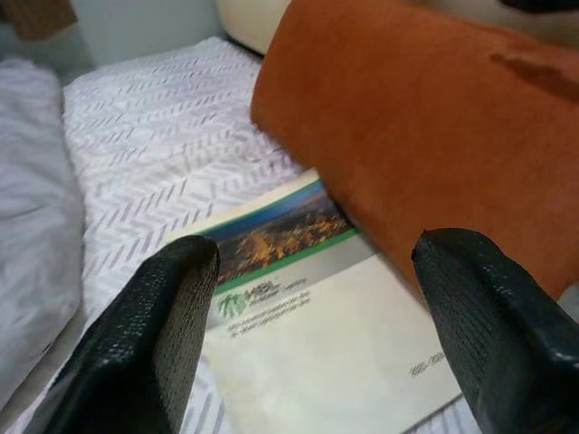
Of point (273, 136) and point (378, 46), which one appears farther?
point (273, 136)

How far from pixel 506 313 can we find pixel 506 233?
0.23m

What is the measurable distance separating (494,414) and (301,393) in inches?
9.59

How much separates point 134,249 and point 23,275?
0.10 metres

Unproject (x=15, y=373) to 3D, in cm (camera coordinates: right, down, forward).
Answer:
(-20.8, 11.7, 27.1)

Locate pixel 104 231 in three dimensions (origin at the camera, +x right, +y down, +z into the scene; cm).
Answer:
(-22.2, 1.7, 42.7)

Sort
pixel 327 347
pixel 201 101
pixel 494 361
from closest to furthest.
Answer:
pixel 494 361, pixel 327 347, pixel 201 101

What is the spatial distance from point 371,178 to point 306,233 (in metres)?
0.10

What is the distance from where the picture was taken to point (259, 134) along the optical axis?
570 mm

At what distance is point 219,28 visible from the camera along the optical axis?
91.2 centimetres

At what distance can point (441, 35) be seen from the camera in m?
0.32

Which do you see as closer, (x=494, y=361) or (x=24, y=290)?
(x=494, y=361)

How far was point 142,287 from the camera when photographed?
6.8 cm

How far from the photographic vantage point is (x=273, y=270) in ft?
1.21

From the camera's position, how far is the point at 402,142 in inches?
12.68

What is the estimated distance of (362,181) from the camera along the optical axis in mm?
366

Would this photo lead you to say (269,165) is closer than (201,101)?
Yes

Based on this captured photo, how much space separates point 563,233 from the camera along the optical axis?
239 mm

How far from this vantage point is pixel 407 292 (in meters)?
0.35

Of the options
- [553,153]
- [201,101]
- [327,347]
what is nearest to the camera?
[553,153]

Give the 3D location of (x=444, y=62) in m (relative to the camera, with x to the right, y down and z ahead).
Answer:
(0.128, -0.130, 0.304)

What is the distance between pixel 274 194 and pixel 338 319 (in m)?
0.18

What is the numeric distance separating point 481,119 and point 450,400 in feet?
0.72
